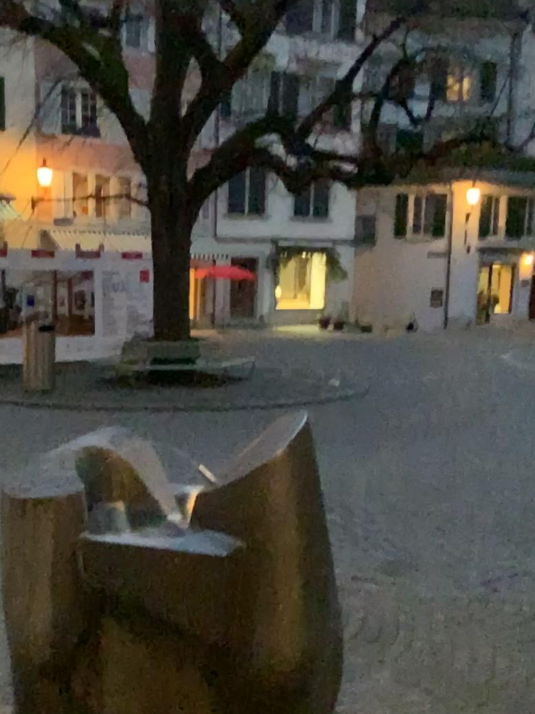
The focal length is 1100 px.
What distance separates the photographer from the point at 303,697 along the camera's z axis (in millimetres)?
3628

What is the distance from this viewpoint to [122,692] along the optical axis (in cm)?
374

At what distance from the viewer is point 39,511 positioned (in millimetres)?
3733

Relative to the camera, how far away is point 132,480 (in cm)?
414

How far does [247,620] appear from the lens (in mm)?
3605

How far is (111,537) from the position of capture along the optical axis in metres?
3.67

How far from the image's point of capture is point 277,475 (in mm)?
3691
